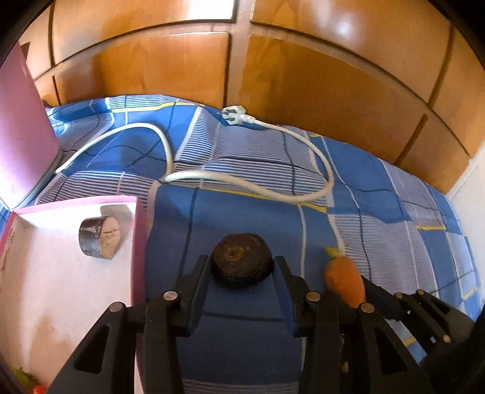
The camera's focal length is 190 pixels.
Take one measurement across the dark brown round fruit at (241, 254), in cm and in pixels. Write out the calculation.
Physical size ≈ 3.5 cm
Edges: (240, 234), (243, 287)
Apparent size = √((243 − 240)² + (287 − 234)²) = 53 px
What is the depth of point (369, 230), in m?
0.17
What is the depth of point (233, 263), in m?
0.11
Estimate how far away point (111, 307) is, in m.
0.06
